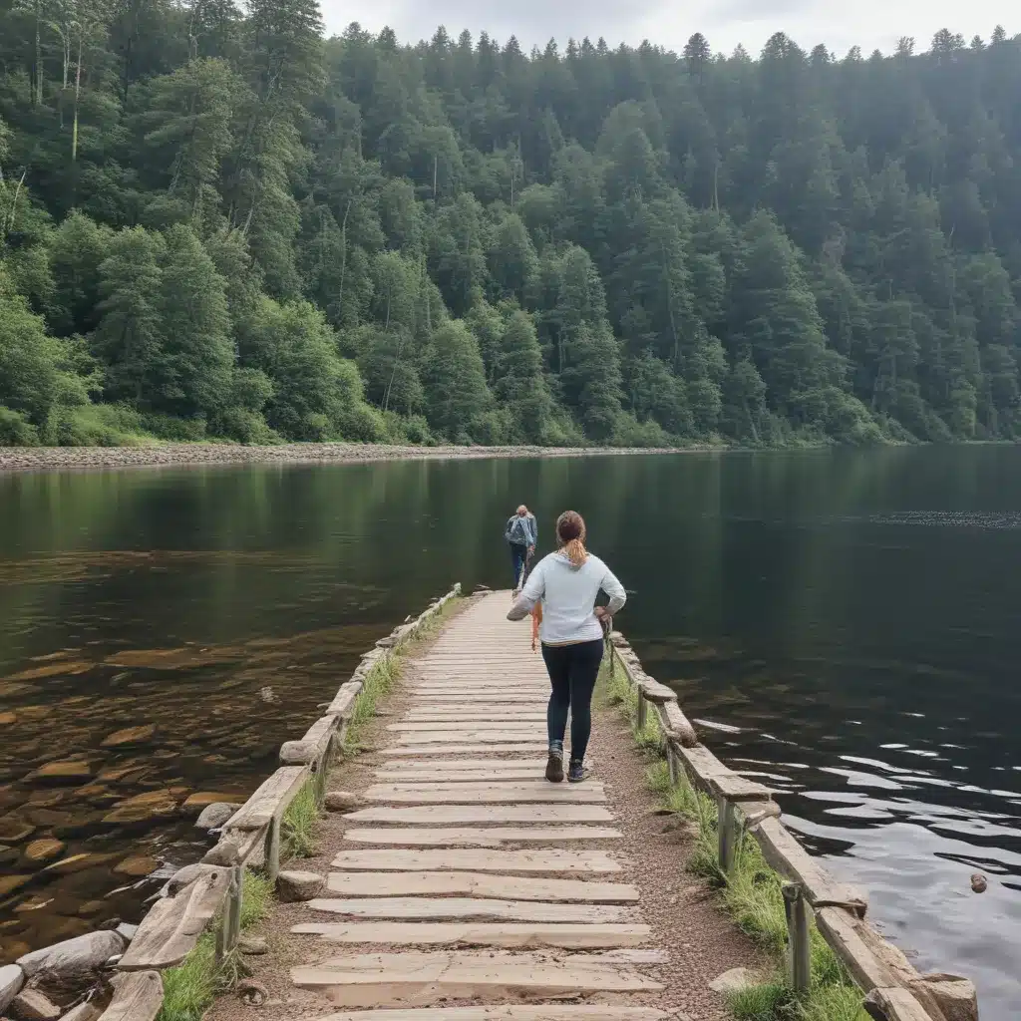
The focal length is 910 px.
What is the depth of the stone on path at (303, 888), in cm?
524.6
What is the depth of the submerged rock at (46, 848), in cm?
760.9
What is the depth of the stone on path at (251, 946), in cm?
453.5
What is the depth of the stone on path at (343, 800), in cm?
680.5
